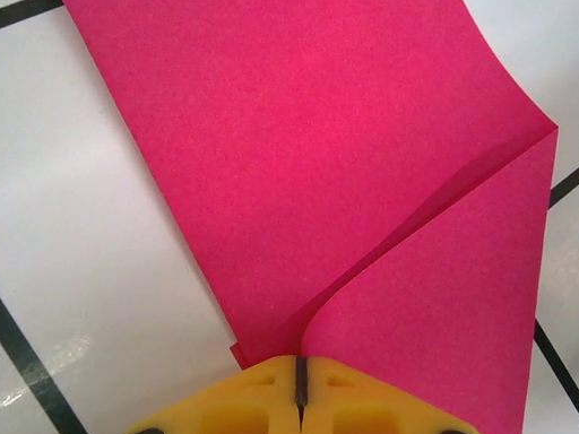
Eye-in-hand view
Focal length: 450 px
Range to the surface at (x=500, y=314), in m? About 0.112 metres
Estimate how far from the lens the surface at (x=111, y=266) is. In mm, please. About 90 millimetres
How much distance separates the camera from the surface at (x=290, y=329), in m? About 0.097 metres
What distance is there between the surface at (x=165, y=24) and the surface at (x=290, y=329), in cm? About 7.2 centimetres
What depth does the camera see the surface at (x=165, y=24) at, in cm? About 9.9 centimetres
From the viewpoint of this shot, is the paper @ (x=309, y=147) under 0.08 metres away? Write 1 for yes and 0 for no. 0
